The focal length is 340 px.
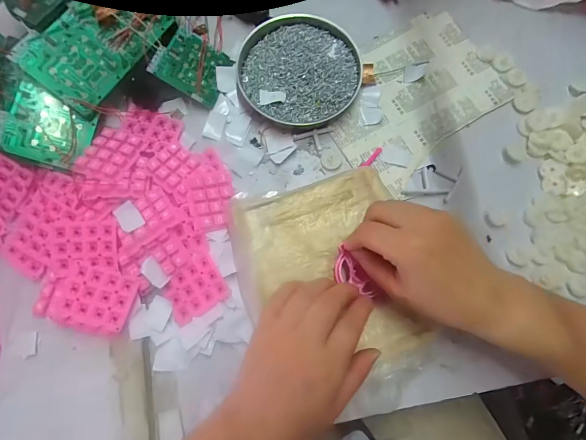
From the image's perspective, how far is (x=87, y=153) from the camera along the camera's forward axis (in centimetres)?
33.2

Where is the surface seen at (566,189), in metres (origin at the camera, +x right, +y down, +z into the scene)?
(0.292, -0.032, 0.358)

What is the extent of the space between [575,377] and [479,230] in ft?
0.492

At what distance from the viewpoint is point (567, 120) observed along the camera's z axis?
1.225 feet

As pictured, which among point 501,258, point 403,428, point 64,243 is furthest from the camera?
point 403,428

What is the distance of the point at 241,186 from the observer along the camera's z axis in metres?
0.365

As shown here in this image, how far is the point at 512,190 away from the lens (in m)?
0.364

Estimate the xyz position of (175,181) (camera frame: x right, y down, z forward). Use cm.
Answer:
(-11.8, -3.9, 33.9)

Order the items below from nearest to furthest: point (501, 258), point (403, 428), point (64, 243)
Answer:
point (64, 243) → point (501, 258) → point (403, 428)

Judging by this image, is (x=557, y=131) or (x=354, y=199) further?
(x=557, y=131)

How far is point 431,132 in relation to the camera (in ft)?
1.241

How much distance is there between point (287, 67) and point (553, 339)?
355 millimetres

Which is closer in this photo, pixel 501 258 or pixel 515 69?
pixel 501 258

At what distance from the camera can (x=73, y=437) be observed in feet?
1.003

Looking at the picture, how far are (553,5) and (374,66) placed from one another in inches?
9.59

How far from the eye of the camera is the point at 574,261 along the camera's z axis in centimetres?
34.4

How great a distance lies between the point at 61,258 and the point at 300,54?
327 mm

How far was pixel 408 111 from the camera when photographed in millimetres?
386

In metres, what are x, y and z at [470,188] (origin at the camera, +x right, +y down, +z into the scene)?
(0.192, -0.035, 0.365)

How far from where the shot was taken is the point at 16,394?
1.015ft

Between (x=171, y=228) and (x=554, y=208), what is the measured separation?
15.52 inches

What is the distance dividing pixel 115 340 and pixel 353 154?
0.994 feet

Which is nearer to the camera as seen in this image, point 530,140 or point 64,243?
point 64,243
